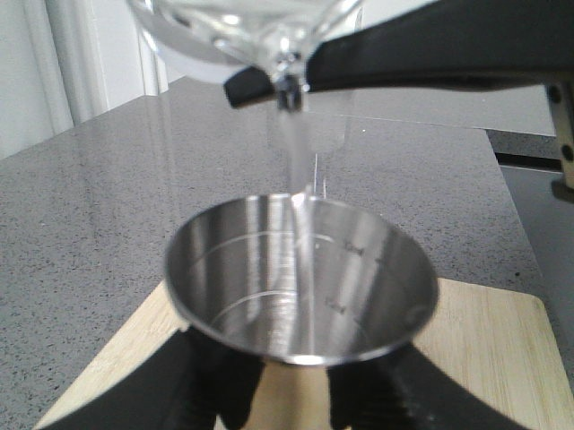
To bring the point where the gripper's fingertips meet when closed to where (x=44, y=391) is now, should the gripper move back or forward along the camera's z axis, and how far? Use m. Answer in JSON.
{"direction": "forward", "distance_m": 0.156}

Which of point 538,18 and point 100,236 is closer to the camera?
point 538,18

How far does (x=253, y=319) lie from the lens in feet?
0.33

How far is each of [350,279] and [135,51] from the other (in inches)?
32.73

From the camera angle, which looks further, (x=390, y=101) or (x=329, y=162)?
(x=390, y=101)

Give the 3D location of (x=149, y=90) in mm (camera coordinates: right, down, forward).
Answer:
(-271, -210, 873)

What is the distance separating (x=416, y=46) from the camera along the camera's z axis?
83 mm

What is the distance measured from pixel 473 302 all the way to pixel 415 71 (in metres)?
0.28

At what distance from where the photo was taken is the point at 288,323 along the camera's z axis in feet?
0.34

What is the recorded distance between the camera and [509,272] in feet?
1.27

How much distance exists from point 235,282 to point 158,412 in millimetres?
35

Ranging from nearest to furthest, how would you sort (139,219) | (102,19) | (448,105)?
(139,219), (102,19), (448,105)

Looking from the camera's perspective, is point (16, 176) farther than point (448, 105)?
No

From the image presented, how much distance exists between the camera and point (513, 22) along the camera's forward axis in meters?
0.08

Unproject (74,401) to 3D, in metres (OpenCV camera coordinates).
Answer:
(-0.117, 0.113, 0.245)

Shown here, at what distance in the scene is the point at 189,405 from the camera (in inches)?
3.34

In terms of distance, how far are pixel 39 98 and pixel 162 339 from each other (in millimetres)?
653

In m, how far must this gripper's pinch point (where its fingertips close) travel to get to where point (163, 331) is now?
0.20

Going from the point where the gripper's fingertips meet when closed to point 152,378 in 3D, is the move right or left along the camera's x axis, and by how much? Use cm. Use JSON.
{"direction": "left", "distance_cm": 2.2}

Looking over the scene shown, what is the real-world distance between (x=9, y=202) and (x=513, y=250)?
517mm

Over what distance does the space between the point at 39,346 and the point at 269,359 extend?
0.31m

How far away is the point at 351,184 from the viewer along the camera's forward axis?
0.54 meters

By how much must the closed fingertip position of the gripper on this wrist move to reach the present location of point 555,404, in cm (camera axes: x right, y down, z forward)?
(15.2, 8.4, 13.5)

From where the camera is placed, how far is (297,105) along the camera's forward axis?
9.2 centimetres

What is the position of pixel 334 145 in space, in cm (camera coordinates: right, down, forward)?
(7.0, -7.6, 65.5)

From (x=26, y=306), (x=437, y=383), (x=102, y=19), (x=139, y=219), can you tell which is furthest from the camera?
(x=102, y=19)

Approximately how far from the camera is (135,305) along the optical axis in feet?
1.12
